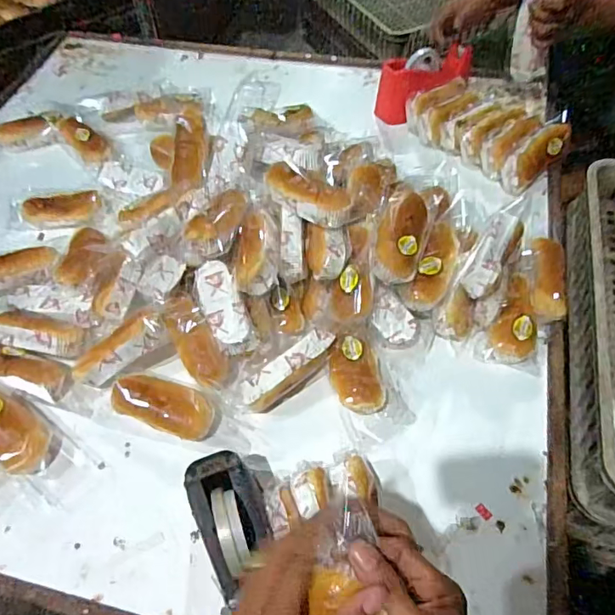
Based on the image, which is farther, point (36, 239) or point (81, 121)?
point (81, 121)

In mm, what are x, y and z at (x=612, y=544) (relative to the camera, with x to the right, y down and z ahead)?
(423, 331, 652)

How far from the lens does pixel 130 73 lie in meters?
1.149

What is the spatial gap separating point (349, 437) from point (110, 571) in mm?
337

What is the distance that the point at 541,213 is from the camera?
2.903 feet

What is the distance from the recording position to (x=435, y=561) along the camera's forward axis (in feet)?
1.834

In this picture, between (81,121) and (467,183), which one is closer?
(467,183)

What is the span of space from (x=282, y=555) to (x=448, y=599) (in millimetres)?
115

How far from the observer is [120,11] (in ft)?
4.813

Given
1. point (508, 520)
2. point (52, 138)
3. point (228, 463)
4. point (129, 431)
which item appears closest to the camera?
point (228, 463)

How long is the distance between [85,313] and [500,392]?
623 mm

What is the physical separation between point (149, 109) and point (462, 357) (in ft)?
2.646

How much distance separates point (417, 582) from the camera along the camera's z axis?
1.031ft

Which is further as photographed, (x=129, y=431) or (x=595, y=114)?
(x=595, y=114)

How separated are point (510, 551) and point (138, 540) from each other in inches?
17.88

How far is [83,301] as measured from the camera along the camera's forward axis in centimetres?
75.0

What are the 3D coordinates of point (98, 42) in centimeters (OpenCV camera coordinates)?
(-51.6, -64.0, 126.5)

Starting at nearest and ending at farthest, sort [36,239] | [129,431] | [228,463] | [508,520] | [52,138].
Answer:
[228,463]
[508,520]
[129,431]
[36,239]
[52,138]

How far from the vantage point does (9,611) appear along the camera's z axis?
0.490 m

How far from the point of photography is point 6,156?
3.238 feet

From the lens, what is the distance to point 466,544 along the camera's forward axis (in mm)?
566

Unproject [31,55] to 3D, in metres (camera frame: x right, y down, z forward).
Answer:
(-0.685, -0.613, 1.265)

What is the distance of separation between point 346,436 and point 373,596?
1.161ft
